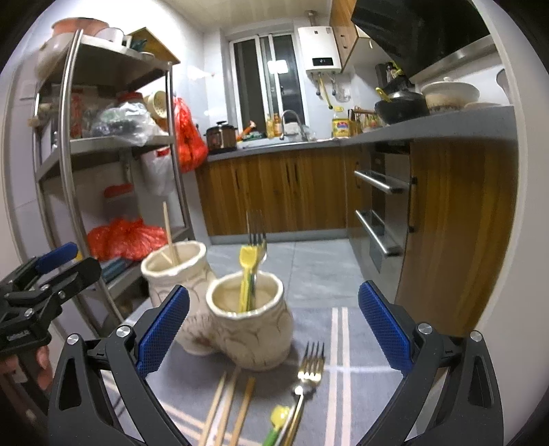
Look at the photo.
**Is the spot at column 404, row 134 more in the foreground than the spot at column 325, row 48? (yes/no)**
yes

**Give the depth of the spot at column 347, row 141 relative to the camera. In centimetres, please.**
113cm or so.

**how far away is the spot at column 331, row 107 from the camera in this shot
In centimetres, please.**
The depth is 177cm.

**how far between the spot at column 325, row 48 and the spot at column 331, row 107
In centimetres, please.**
63cm or so.

